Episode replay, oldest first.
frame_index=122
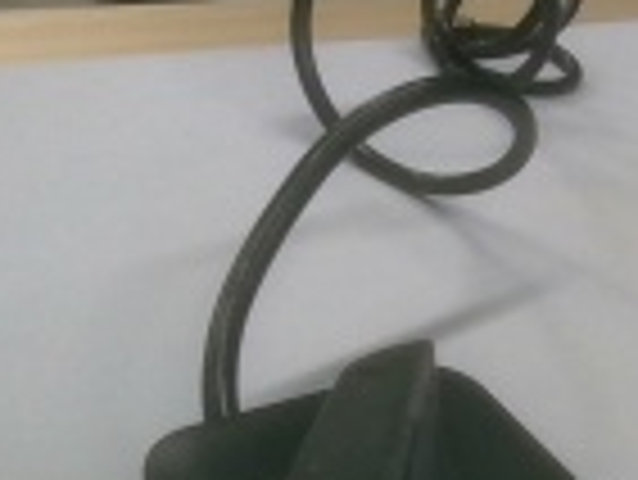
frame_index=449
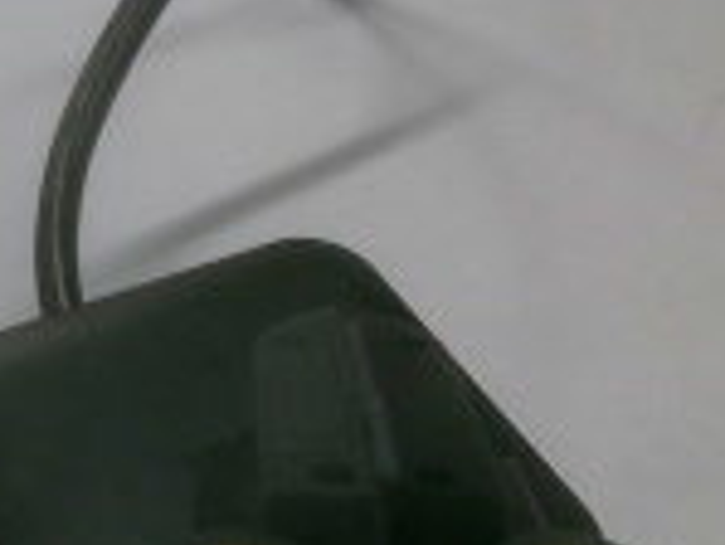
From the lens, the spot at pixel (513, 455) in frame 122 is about 148 mm away.
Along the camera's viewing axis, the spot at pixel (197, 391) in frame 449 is 111 mm out.
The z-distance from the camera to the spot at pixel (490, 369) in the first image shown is 263 mm.
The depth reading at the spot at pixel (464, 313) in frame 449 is 217 mm.
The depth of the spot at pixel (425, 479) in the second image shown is 80 mm.
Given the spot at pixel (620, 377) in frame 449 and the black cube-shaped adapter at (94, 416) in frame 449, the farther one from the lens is the spot at pixel (620, 377) in frame 449.
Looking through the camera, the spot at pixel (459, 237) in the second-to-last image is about 321 mm away.
